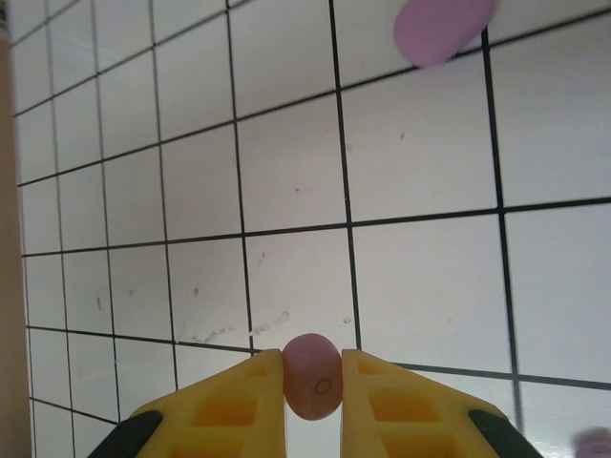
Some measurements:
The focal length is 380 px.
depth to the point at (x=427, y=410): 68mm
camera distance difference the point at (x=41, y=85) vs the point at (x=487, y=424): 438mm
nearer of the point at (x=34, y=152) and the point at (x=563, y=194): the point at (x=563, y=194)
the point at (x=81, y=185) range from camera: 453mm
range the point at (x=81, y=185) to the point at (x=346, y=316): 367mm
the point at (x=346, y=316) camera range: 279mm
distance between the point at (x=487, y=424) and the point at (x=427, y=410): 12mm
